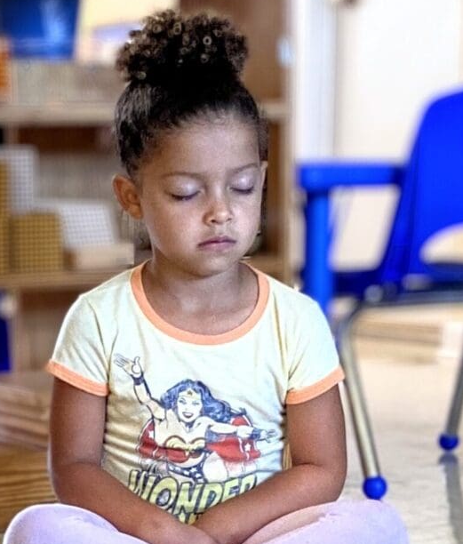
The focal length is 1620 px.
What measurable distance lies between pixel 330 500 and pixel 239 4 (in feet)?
7.09

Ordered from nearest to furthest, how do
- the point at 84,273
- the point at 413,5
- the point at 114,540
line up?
the point at 114,540
the point at 84,273
the point at 413,5

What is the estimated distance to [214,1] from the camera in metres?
3.93

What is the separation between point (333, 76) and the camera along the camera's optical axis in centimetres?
568

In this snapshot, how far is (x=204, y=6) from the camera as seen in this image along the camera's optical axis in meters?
3.97

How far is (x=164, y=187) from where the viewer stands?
6.04 feet

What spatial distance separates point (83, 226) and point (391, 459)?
985 mm

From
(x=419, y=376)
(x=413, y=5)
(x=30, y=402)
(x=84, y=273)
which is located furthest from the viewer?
(x=413, y=5)

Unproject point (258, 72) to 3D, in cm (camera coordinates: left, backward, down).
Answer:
(-6, -381, -47)

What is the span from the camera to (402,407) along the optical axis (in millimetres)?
3709

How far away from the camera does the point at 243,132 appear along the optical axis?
1.84 metres

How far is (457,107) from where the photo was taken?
287 centimetres

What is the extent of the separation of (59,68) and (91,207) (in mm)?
331

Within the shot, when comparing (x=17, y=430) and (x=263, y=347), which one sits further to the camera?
(x=17, y=430)

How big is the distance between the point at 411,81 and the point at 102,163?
1605 mm

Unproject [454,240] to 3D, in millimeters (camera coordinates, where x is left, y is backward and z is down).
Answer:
(-691, -5040, -97)

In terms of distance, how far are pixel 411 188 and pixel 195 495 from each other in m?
1.11

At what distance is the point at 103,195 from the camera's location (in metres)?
4.07

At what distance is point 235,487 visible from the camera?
6.23 feet

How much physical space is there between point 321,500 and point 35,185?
2234mm

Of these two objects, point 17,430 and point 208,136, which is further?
point 17,430

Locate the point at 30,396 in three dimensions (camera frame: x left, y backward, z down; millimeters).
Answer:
(326, -2620, 203)

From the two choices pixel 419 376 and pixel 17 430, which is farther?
pixel 419 376
